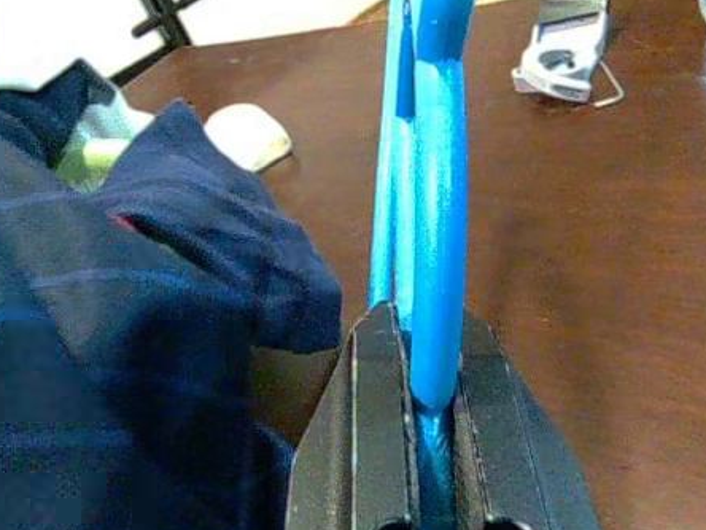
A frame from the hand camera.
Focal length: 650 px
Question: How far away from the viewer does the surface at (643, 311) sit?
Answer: 258 mm

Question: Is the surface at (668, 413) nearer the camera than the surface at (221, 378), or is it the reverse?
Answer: The surface at (221, 378)

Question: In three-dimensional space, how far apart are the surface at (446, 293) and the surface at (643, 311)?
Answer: 215 mm

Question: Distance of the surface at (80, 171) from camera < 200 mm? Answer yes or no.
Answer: No

